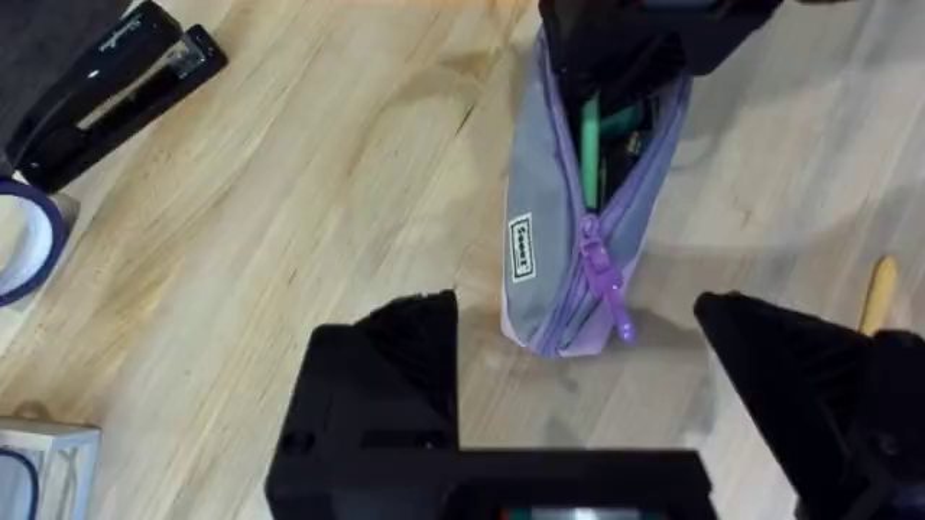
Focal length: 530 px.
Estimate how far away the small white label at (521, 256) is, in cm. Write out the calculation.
Physical size ≈ 4.0 cm
Edge pixels: (519, 216), (523, 281)
Apparent size = √((523 - 519)² + (281 - 216)²) = 65 px
Distance from the camera = focal length · physical size / apparent size = 530 · 4.0 / 65 = 32.6 cm
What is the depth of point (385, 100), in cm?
41.0
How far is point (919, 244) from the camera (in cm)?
34.4
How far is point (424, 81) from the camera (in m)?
0.409
